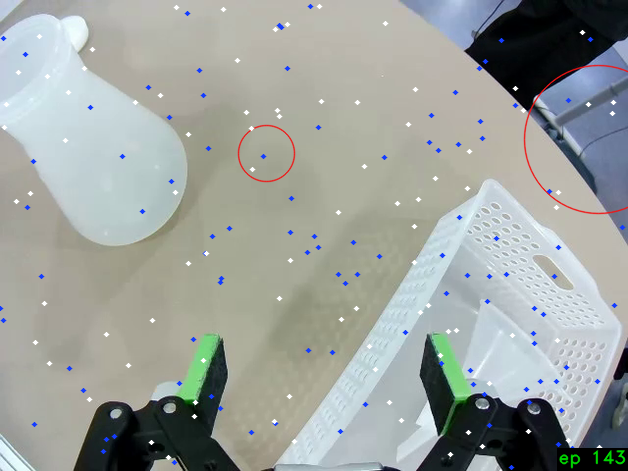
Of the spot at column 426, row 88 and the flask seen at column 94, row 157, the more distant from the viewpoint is the spot at column 426, row 88.
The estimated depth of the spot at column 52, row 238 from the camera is 0.233 m.
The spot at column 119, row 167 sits 0.168 m from the camera.
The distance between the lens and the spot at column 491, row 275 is 0.296 m.
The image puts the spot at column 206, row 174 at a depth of 0.264 m.
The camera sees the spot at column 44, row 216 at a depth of 0.234 m.
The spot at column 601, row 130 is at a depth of 1.632 m.
